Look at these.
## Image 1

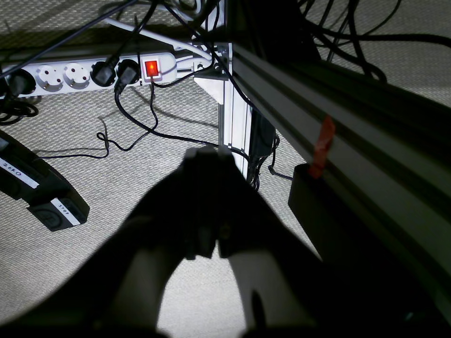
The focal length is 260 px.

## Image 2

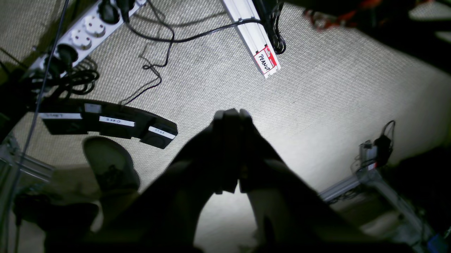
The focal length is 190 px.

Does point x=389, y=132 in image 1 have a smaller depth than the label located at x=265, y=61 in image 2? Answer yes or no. yes
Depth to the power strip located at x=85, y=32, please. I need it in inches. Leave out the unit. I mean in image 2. 18.2
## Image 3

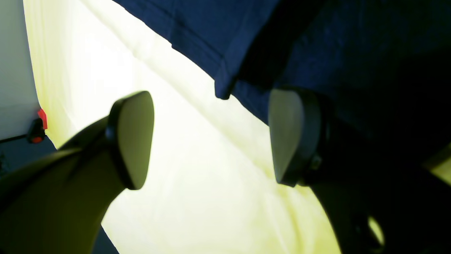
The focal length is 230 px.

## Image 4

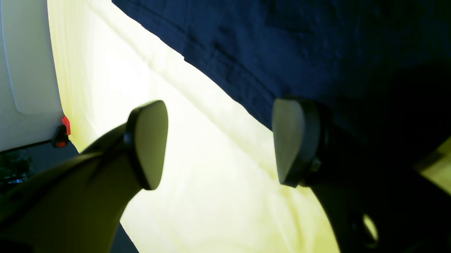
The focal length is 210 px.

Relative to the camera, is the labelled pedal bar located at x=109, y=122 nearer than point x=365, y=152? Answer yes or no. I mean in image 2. yes
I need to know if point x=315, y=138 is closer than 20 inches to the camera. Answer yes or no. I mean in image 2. no
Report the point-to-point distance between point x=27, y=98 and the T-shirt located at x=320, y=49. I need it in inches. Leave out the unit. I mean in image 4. 38.7
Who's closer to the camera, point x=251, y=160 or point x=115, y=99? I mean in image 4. point x=251, y=160
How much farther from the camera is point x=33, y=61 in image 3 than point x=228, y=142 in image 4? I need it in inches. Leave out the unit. 18.4
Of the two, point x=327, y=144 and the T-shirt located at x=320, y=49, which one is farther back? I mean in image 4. T-shirt located at x=320, y=49
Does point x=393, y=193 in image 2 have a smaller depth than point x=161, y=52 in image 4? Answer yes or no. no
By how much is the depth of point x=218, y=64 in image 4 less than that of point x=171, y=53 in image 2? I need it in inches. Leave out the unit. 15.7
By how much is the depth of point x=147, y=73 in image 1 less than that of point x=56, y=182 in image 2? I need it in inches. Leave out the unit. 13.4
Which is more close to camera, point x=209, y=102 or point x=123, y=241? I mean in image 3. point x=209, y=102
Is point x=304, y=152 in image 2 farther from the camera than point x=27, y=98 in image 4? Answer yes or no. yes
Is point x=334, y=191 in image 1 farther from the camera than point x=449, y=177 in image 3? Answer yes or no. yes
